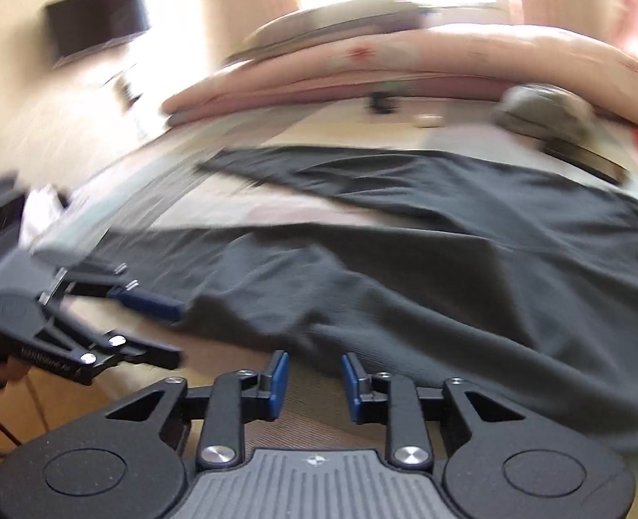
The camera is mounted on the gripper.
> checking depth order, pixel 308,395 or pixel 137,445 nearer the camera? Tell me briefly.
Pixel 137,445 is closer.
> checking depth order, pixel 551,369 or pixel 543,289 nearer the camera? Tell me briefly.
Pixel 551,369 is closer.
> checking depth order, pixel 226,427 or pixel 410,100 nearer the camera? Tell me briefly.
Pixel 226,427 is closer.
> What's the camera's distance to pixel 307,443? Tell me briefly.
159 millimetres from the camera.
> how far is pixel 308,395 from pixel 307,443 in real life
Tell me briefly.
30 millimetres
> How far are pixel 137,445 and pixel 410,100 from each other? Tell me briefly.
I'd say 586 millimetres.
